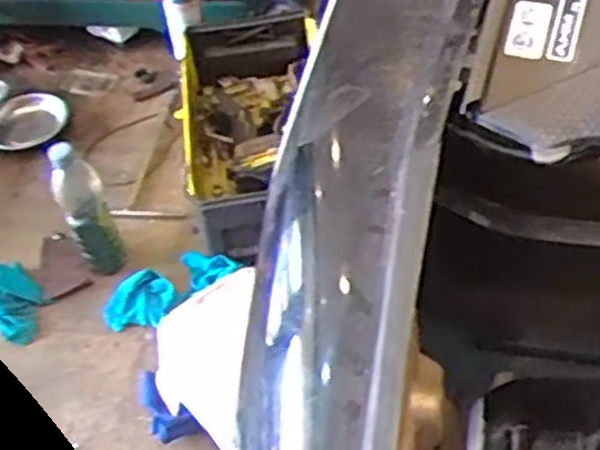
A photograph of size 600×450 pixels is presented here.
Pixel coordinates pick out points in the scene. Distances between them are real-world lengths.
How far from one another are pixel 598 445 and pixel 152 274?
91.5 cm

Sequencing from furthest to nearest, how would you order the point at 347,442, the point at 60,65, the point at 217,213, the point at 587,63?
the point at 60,65 → the point at 217,213 → the point at 587,63 → the point at 347,442

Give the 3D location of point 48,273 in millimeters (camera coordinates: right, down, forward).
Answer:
(-422, 81, 1377)

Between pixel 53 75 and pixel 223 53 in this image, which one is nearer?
pixel 223 53

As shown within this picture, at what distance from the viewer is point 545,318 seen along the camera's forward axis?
1.552 feet

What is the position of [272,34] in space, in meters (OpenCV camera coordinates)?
(-0.057, -0.390, 1.673)

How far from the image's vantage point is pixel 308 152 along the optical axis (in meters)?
0.36

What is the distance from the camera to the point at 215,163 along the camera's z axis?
4.939 ft

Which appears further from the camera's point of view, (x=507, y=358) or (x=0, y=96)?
(x=0, y=96)

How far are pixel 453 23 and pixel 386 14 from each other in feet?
0.11

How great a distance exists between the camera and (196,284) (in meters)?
1.31

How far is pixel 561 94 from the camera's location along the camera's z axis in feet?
1.09

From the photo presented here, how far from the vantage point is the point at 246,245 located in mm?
1295

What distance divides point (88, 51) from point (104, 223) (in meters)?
0.90

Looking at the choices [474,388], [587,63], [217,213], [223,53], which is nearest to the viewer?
[587,63]

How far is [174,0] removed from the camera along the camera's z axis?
5.534 ft

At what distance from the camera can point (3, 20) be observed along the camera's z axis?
2.08 m

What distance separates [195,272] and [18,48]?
42.83 inches

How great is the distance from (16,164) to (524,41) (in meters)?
1.46

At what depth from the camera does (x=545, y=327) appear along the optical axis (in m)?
0.47

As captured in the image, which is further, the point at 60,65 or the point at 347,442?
the point at 60,65

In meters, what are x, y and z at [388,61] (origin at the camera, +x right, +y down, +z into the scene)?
(0.040, -0.074, 0.366)

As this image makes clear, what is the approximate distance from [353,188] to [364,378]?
0.266 feet
